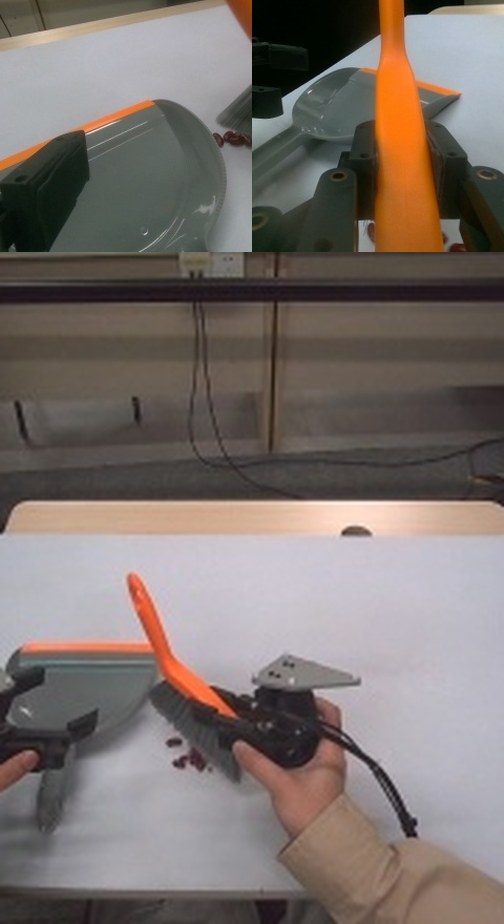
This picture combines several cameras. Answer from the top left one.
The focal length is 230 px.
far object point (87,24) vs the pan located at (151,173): point (87,24)
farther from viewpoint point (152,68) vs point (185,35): point (185,35)
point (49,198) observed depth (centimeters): 7.1
